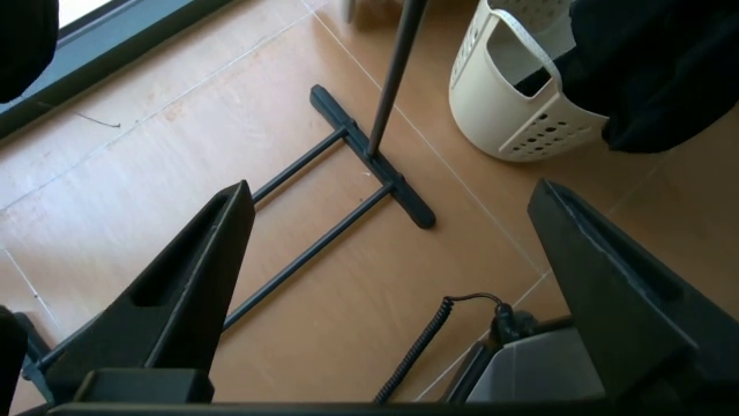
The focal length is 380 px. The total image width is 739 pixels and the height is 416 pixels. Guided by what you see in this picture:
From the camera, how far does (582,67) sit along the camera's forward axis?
0.525 meters

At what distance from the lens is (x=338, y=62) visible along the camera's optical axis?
3.059 feet

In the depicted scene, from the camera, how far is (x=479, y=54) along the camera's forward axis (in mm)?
654

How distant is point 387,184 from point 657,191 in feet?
2.235

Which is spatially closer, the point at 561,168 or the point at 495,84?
the point at 495,84

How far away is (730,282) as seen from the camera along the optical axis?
885 mm

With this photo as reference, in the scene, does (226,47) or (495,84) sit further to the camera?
(226,47)

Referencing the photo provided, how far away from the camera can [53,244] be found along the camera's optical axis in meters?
0.801

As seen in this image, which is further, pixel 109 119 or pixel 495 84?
pixel 109 119

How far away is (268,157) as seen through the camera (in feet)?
2.859

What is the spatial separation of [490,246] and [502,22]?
1.598 feet

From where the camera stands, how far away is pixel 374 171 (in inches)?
34.13

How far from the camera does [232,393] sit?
0.767 metres

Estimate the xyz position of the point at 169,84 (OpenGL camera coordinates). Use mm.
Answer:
(-462, 290, -889)

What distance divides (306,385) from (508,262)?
1.699ft

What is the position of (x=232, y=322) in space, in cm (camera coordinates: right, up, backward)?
(-27.4, -23.9, -78.2)

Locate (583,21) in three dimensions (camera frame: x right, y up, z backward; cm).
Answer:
(29.7, 25.2, -50.7)

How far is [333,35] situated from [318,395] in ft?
2.754

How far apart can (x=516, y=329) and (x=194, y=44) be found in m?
0.937

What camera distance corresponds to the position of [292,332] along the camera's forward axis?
0.802 meters

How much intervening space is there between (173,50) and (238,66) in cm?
16.0
